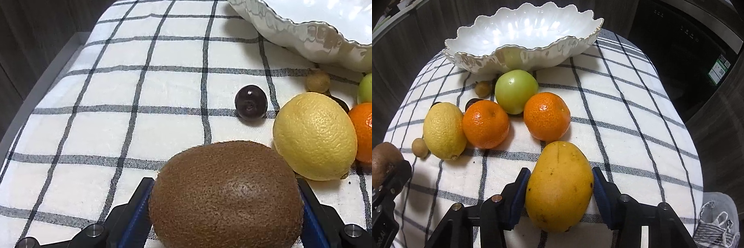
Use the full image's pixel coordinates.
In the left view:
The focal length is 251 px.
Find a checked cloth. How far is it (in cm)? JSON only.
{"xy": [128, 93], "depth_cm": 22.0}
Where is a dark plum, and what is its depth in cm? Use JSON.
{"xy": [250, 103], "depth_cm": 19.2}
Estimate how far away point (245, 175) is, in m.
0.08
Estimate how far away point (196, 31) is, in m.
0.29
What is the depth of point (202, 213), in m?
0.08
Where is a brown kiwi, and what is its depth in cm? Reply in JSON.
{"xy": [226, 207], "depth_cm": 7.6}
